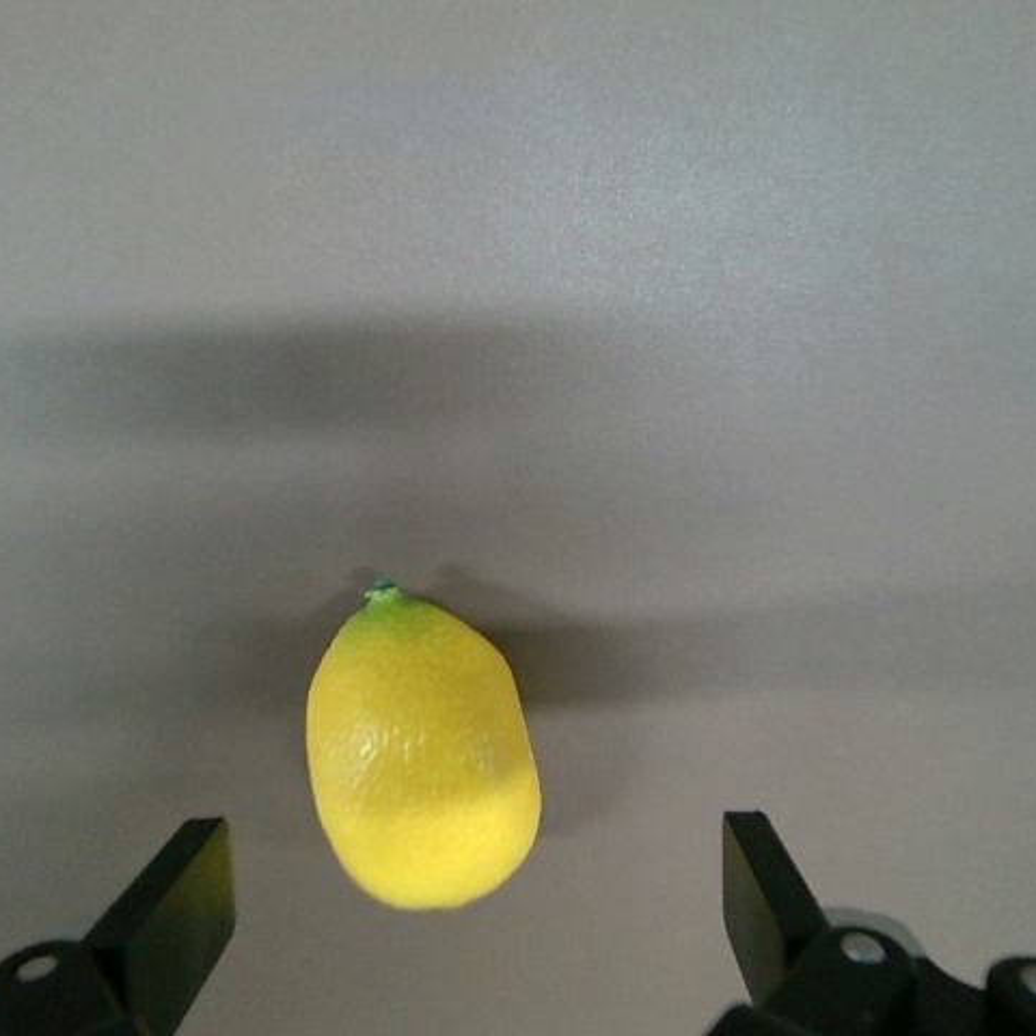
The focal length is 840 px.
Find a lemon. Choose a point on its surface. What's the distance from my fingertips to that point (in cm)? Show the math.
Where the fingertips would meet: pixel (478, 825), depth ≈ 16.4 cm
Lemon: pixel (421, 756), depth ≈ 20.7 cm
Ahead = object depth − fingertip depth = 20.7 − 16.4 = 4.3 cm
Right of the fingertips ≈ -1.7 cm
Down from the fingertips ≈ -0.1 cm
Distance = √(ahead² + right² + down²) = √(4.3² + (-1.7)² + (-0.1)²) = 4.6 cm
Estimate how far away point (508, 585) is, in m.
0.25
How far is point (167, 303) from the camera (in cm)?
22.9
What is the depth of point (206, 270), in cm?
22.7
